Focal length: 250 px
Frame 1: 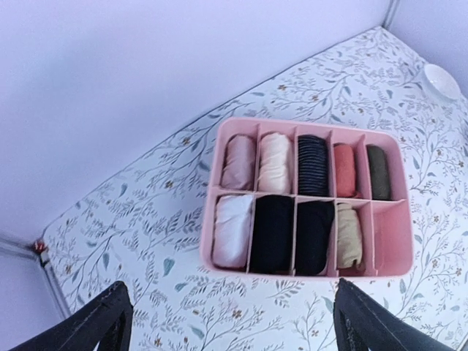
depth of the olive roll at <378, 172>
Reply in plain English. Looks like 357 mm.
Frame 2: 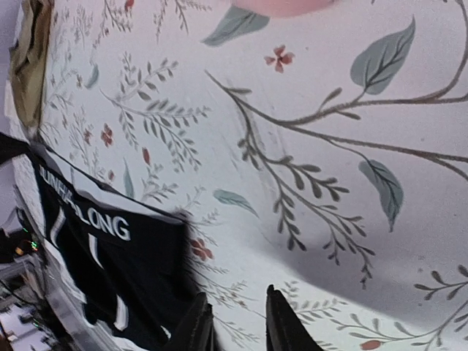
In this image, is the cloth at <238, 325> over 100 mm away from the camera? yes
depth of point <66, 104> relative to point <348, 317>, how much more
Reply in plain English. About 105 mm.
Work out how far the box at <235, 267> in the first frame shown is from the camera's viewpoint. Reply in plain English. About 328 mm from the camera.
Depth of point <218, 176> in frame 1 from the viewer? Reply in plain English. About 370 mm from the camera.
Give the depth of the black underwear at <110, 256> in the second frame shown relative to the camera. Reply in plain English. Its depth is about 190 mm.
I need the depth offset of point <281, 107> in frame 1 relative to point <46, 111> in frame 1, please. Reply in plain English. 228 mm, approximately.
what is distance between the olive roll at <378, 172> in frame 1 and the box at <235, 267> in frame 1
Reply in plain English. approx 268 mm
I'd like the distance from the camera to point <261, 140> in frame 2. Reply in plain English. 99 mm, roughly.
